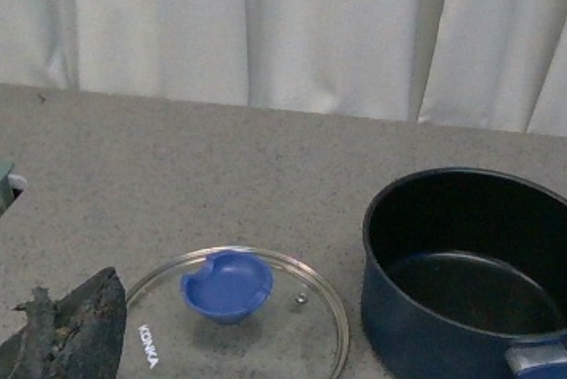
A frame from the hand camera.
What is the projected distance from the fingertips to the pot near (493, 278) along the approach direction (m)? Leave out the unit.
0.320
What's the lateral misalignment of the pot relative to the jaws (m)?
0.125 to the right
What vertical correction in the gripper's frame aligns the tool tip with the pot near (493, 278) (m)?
0.258 down
